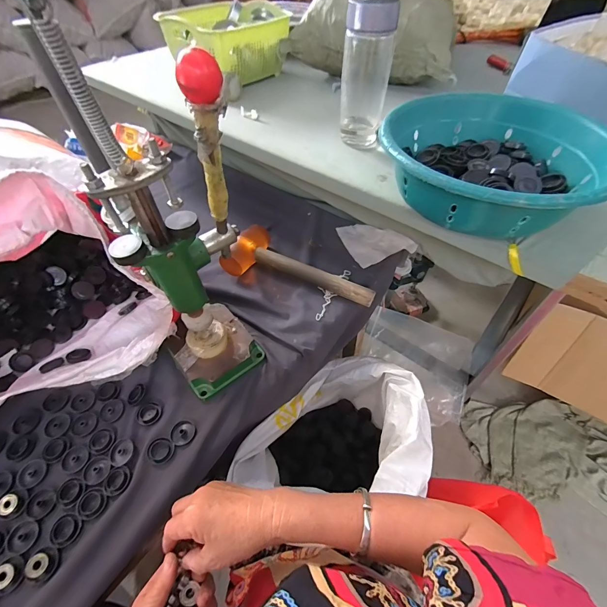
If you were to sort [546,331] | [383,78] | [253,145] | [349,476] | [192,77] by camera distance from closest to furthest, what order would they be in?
[192,77]
[383,78]
[253,145]
[349,476]
[546,331]

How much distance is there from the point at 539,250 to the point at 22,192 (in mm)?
637

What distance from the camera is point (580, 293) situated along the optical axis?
348 millimetres

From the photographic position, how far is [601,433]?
2.736 feet

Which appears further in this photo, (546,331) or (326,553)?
(546,331)

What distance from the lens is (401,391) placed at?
1.794 feet

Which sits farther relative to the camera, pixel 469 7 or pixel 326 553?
pixel 469 7

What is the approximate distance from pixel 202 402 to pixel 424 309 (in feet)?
3.069

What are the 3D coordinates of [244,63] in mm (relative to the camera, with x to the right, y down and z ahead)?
(-124, -503, 684)

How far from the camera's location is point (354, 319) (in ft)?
1.994

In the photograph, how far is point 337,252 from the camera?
64.6 cm

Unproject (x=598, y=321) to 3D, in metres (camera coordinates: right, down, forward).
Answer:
(0.653, 0.043, 0.691)

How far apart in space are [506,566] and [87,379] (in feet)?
1.794

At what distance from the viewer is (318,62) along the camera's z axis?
0.738m

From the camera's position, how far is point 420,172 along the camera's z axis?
326 mm

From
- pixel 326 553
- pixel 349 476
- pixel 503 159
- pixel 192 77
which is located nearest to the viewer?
pixel 192 77

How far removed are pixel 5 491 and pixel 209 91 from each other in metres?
0.518

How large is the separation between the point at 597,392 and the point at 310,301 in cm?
75.8

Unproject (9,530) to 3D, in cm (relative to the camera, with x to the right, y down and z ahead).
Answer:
(-34.8, 26.9, 35.7)

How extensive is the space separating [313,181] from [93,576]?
58.0 centimetres

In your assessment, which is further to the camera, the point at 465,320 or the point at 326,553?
the point at 465,320

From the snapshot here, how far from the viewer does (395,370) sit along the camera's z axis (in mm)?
561

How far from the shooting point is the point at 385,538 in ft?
0.957
